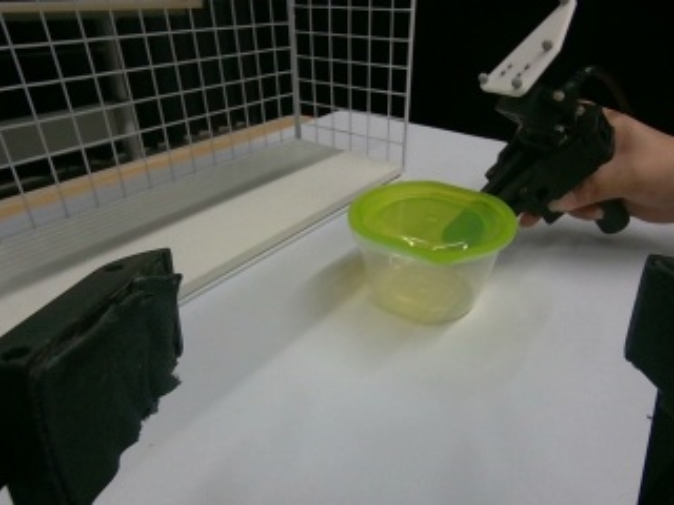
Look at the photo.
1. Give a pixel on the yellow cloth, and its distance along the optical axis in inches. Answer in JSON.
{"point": null, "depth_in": null}
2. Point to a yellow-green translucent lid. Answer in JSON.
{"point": [430, 217]}
